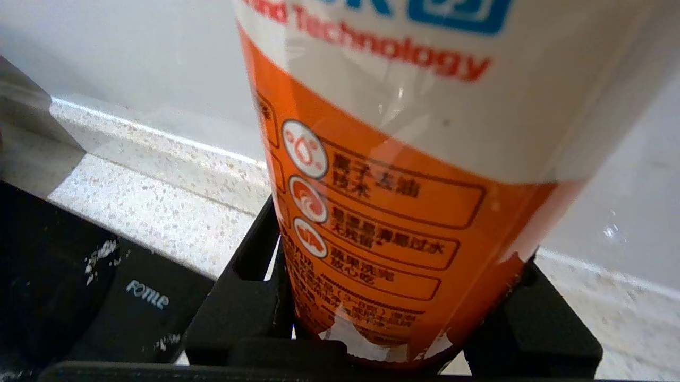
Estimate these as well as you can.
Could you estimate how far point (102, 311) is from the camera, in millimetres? It's 208 mm away.
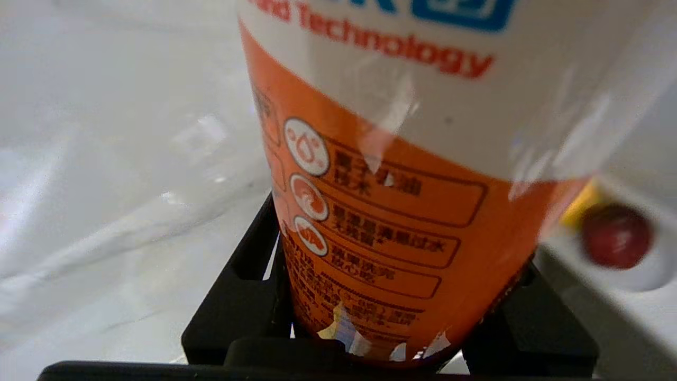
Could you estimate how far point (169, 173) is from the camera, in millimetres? It's 388 mm away.
